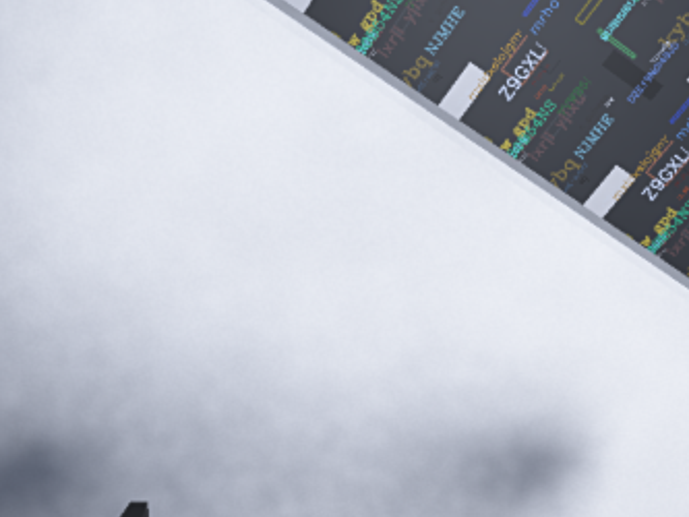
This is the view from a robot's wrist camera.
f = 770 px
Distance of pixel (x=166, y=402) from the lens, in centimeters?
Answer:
about 17.6 cm
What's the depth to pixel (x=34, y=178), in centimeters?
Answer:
about 15.6 cm
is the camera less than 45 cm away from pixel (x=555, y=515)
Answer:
yes
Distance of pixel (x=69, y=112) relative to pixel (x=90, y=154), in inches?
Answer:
about 0.4 in
